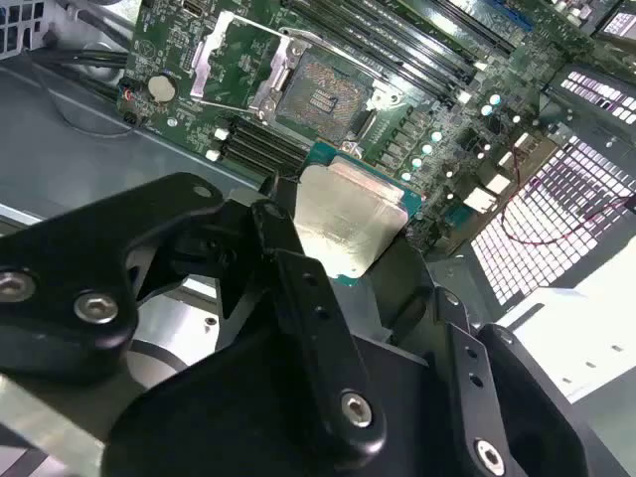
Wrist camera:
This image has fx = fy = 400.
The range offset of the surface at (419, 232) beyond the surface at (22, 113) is 10.9cm.
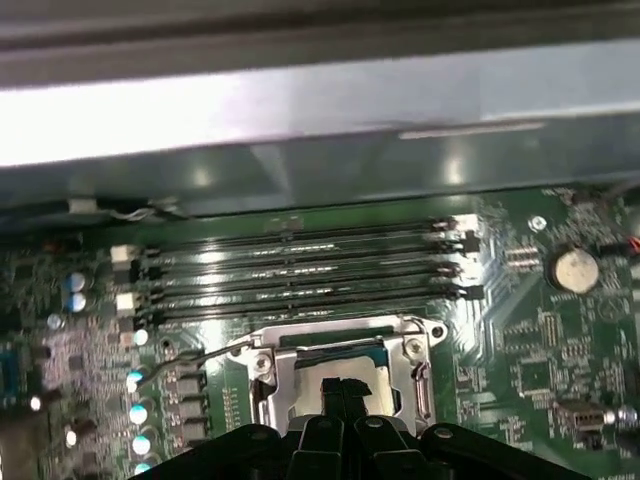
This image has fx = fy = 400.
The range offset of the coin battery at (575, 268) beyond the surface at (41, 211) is 5.1cm.
